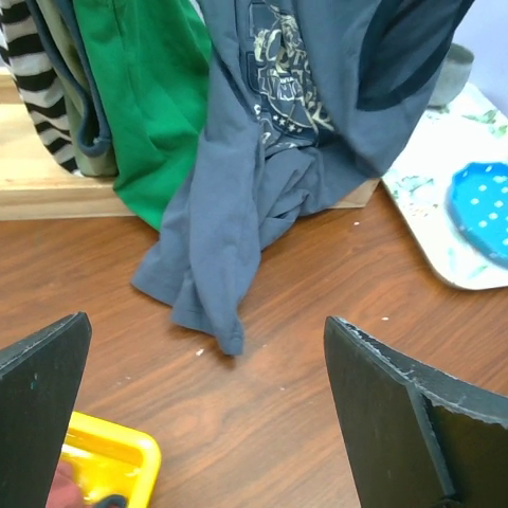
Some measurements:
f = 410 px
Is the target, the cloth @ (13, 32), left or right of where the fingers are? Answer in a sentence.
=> From the hand's current position, the cloth @ (13, 32) is to the left.
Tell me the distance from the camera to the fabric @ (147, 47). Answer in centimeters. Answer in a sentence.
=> The distance between the lens and the fabric @ (147, 47) is 39.7 cm.
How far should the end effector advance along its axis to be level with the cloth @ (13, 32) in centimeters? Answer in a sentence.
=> The forward distance from the fingertips along the gripper's axis to the cloth @ (13, 32) is 29.2 cm.
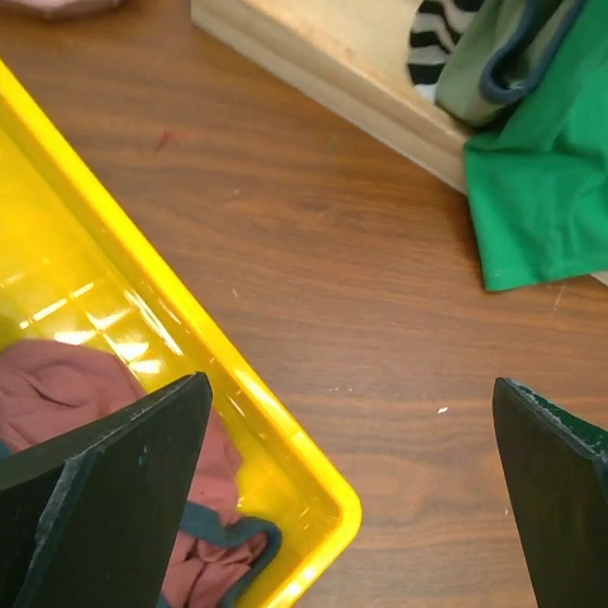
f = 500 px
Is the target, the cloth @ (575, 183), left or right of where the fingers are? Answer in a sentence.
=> From the hand's current position, the cloth @ (575, 183) is to the right.
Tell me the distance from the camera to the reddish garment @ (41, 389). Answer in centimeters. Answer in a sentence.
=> The distance between the lens and the reddish garment is 27.0 cm.
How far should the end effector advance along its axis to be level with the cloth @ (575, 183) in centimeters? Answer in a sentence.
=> The forward distance from the fingertips along the gripper's axis to the cloth @ (575, 183) is 25.5 cm.
